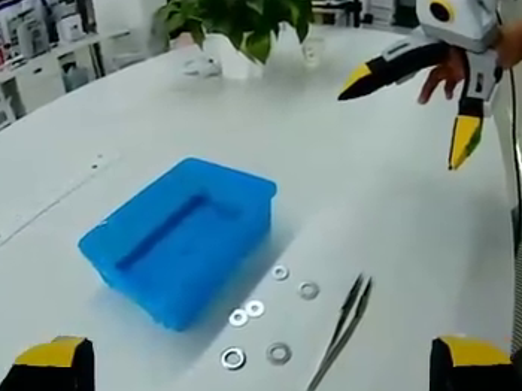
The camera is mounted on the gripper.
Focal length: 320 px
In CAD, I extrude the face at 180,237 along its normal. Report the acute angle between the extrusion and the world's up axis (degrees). 1°
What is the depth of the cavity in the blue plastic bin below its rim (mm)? 49 millimetres
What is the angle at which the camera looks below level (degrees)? 38°
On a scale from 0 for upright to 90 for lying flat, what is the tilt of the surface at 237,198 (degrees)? 6°
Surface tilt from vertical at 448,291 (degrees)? 90°
